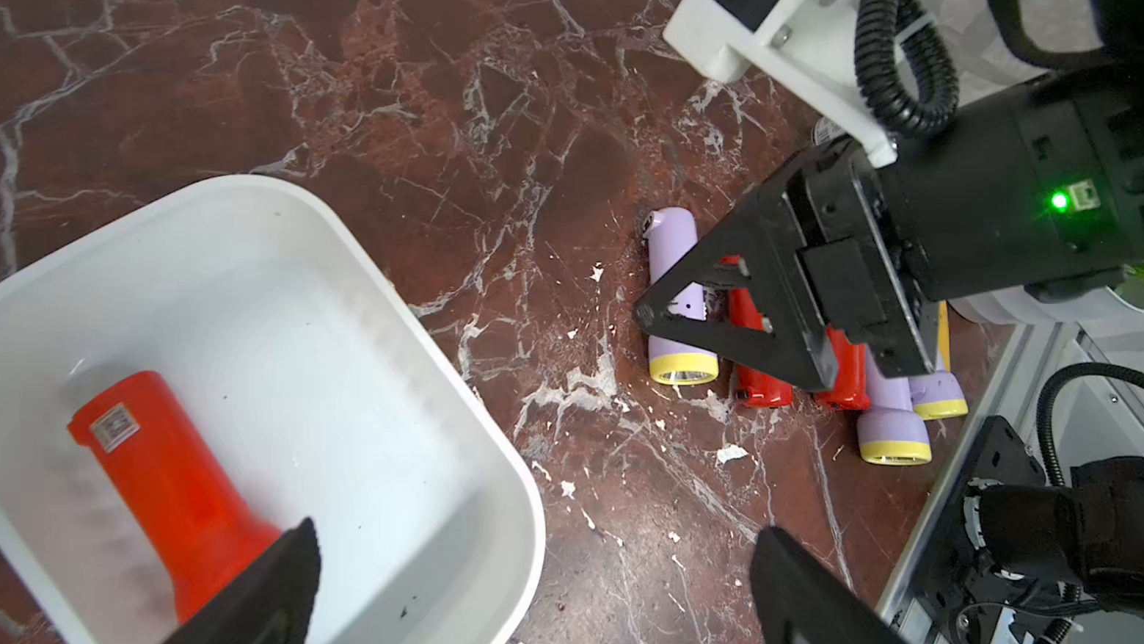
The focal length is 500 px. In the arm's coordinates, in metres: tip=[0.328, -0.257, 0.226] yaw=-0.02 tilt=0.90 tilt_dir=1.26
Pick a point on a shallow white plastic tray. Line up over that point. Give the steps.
Shallow white plastic tray: at (226, 288)
Where the gripper would land: (409, 508)
Error right in the picture ≈ -0.112 m
Error up in the picture ≈ 0.110 m
Picture right, in the arm's axes = (cos(yaw), sin(yaw)) = (cos(-0.02), sin(-0.02)) = (1.000, -0.020)
Picture up, in the arm's axes = (-sin(yaw), cos(yaw)) = (0.020, 1.000)
Move = error right × picture right + error up × picture up = -0.112 × (1.000, -0.020) + 0.110 × (0.020, 1.000) = (-0.110, 0.112) m
Target = tip + move = (0.328, -0.257) + (-0.110, 0.112) = (0.218, -0.145) m
Length of the move = √((-0.110)² + 0.112²) = 0.157 m
Lined up to begin with (within 0.02 m)? 0.157 ≥ 0.02, so no
